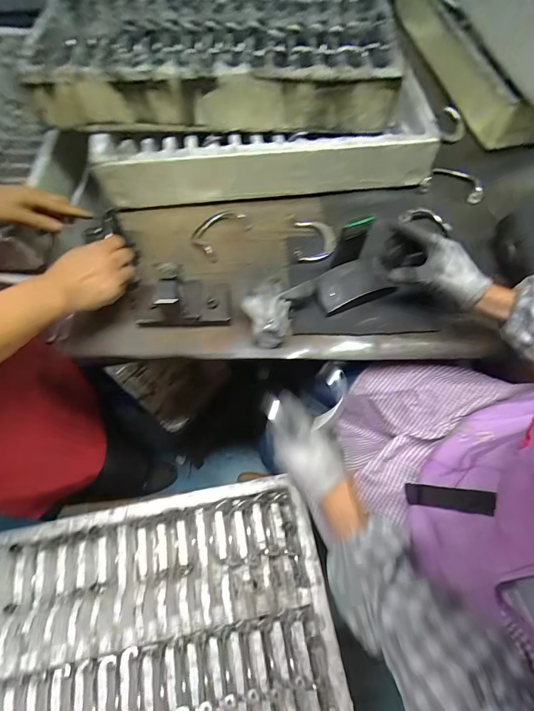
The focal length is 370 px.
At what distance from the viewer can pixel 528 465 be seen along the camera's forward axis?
282 millimetres

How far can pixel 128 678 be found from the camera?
21.70 inches

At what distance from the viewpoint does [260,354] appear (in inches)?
20.14

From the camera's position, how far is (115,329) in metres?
0.523

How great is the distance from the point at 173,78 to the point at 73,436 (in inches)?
22.48

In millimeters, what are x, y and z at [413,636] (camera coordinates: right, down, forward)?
(121, 232, 302)

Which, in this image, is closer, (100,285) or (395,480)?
(100,285)

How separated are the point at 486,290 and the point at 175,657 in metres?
0.704

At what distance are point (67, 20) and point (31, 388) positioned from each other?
1.973 ft

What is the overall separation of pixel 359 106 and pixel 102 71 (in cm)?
36.1

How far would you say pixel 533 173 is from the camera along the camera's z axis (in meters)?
0.649

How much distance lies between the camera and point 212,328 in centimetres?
52.3

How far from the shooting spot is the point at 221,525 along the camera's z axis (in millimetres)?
645

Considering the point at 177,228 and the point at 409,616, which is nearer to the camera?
the point at 409,616

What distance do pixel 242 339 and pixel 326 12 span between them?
23.08 inches

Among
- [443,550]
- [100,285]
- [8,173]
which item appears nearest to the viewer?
[443,550]

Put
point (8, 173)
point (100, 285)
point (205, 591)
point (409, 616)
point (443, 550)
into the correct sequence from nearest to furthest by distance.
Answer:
point (409, 616)
point (443, 550)
point (100, 285)
point (205, 591)
point (8, 173)

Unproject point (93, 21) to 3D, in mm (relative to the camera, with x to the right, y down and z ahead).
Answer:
(-282, -543, 593)

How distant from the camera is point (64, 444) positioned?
605 millimetres

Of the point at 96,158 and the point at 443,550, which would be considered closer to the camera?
the point at 443,550

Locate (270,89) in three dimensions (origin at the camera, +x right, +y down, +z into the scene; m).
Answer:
(0.005, -0.376, 0.516)

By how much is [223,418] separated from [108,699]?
2.337 feet

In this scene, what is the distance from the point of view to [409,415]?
54.7 centimetres
